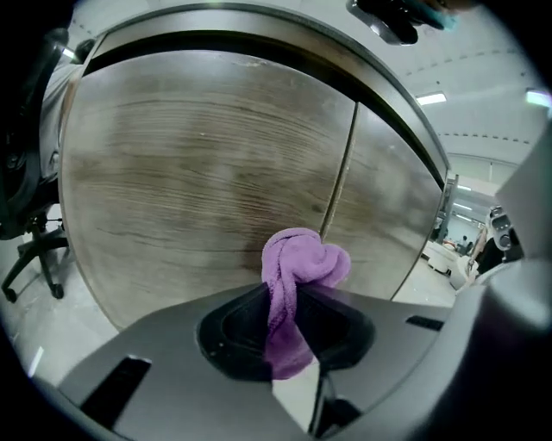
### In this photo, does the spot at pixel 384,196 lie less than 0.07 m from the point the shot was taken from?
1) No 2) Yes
1

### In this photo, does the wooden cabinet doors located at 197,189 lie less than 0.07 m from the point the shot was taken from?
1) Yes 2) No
2

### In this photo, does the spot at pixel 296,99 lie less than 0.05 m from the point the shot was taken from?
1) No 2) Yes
1

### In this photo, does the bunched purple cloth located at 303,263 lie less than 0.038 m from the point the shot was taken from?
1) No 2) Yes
1

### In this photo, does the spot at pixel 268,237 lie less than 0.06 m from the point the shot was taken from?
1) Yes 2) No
2

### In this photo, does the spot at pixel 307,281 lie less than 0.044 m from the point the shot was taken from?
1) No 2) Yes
1

